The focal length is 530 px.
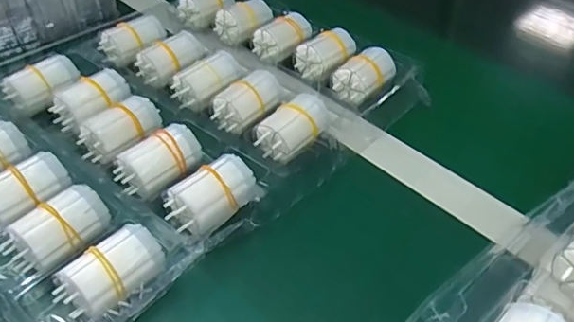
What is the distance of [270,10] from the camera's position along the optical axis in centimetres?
56.8

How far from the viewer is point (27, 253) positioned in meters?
0.330

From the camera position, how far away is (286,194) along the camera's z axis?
0.391 meters

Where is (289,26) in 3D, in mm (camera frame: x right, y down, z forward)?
(2, -135, 531)

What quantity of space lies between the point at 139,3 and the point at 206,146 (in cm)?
30.4

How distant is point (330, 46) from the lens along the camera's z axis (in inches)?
19.91

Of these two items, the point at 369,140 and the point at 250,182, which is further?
the point at 369,140

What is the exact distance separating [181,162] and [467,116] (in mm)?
1185

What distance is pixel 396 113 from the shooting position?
48.8cm

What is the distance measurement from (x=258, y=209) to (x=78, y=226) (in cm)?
12.0

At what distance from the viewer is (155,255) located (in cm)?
33.4

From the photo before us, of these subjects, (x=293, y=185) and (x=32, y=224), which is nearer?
(x=32, y=224)

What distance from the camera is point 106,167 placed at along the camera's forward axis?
0.399 metres

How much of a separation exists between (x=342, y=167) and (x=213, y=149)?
107 millimetres

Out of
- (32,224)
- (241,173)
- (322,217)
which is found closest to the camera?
(32,224)

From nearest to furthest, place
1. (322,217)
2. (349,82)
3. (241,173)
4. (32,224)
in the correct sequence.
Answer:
(32,224), (241,173), (322,217), (349,82)

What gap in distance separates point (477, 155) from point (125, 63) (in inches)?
46.03

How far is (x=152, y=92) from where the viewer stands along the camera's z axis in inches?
18.95

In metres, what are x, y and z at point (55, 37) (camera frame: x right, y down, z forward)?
(-0.234, -0.125, 0.536)

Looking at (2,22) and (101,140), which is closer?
(101,140)

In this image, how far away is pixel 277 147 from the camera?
0.414 m

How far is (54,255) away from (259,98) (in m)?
0.200

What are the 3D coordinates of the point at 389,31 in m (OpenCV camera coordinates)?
(0.283, -0.356, 1.445)
